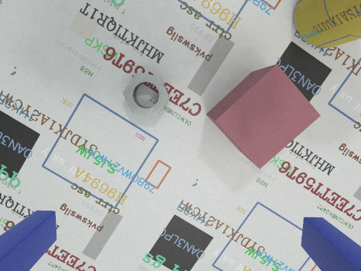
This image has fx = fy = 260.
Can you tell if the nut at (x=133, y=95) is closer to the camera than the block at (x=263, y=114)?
no

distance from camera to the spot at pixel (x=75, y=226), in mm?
238 millimetres

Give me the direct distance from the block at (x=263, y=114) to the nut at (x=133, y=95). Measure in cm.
9.9 centimetres

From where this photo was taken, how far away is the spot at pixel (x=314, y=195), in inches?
9.3 inches

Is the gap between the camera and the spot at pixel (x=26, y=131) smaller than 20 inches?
yes

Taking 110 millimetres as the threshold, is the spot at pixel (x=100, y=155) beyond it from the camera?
yes

